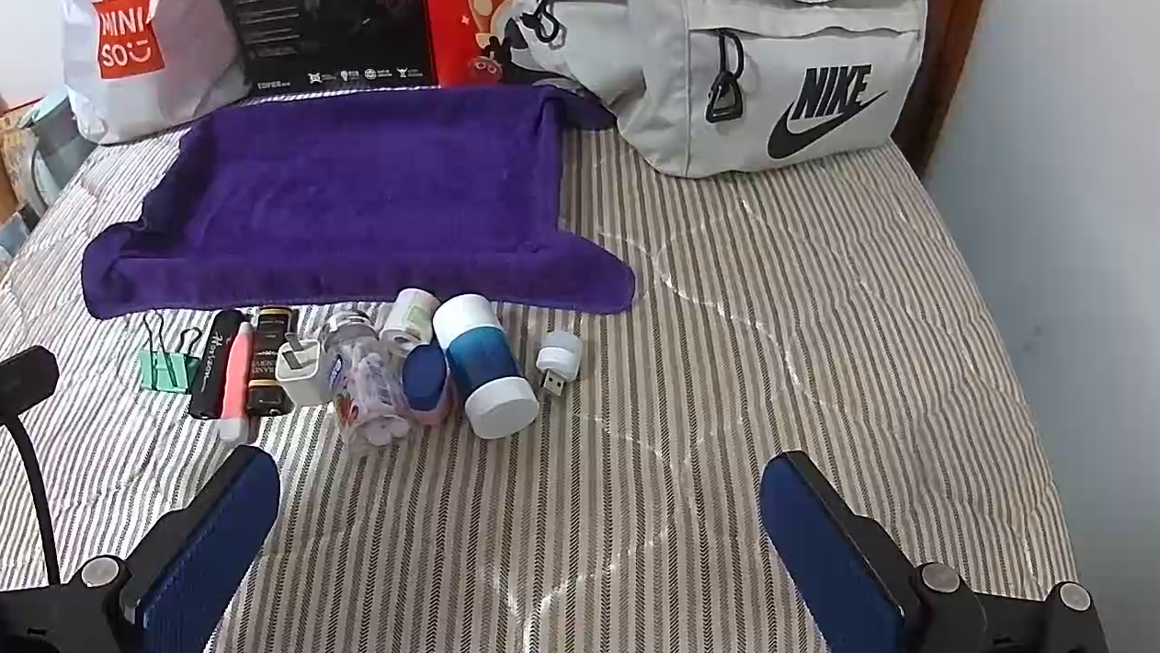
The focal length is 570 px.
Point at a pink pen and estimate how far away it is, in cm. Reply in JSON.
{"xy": [235, 379], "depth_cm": 30.9}
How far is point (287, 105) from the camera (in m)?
0.47
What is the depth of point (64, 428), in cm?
29.3
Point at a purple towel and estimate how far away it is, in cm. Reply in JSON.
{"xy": [373, 192], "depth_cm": 42.7}
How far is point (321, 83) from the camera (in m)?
0.55
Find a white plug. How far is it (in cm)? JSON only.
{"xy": [557, 362], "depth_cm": 30.1}
